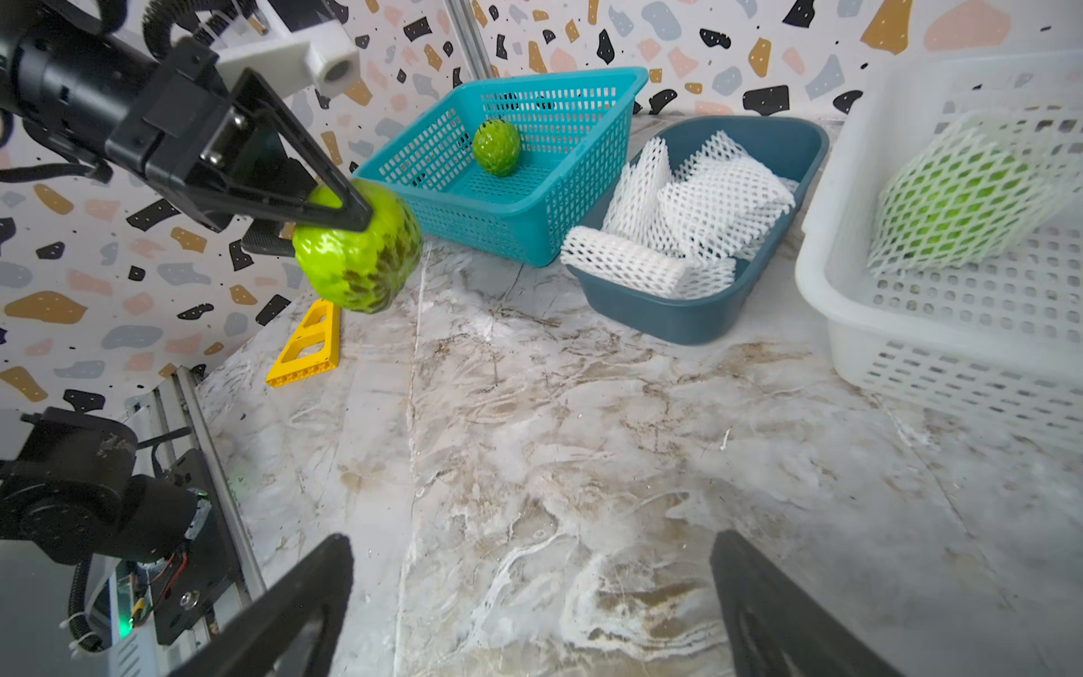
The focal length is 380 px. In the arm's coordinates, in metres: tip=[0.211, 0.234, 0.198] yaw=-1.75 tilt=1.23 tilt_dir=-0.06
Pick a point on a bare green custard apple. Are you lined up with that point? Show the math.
Bare green custard apple: pixel (357, 258)
Going straight down, the gripper lands at: (633, 645)
Offset right in the image ≈ -0.103 m
Offset up in the image ≈ 0.146 m
Image right, in the arm's axes = (cos(yaw), sin(yaw)) = (cos(-1.75), sin(-1.75)) = (-0.178, -0.984)
Image up, in the arm's axes = (-sin(yaw), cos(yaw)) = (0.984, -0.178)
Move = offset right × image right + offset up × image up = -0.103 × (-0.178, -0.984) + 0.146 × (0.984, -0.178) = (0.162, 0.075) m
Goal = tip + move = (0.211, 0.234) + (0.162, 0.075) = (0.373, 0.309) m
Length of the move = √(0.162² + 0.075²) = 0.179 m
Lined up (within 0.02 m)? 0.179 ≥ 0.02, so no
